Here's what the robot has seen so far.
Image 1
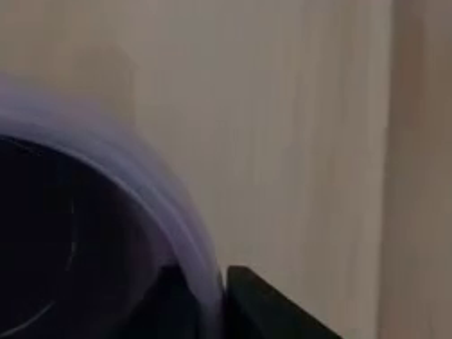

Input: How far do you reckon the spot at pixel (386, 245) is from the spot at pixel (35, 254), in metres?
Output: 0.184 m.
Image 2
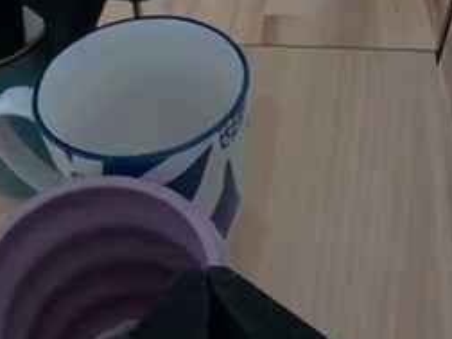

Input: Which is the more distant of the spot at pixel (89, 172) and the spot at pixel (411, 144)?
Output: The spot at pixel (411, 144).
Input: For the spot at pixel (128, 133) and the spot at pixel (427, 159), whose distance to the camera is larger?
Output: The spot at pixel (427, 159).
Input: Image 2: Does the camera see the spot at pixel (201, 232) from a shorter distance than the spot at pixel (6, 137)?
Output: Yes.
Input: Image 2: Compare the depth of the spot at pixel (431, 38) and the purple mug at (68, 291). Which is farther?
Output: The spot at pixel (431, 38).
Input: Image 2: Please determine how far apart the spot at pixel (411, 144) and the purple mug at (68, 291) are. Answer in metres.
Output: 0.220 m.
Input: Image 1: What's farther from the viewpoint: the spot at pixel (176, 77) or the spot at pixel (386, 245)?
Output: The spot at pixel (386, 245).
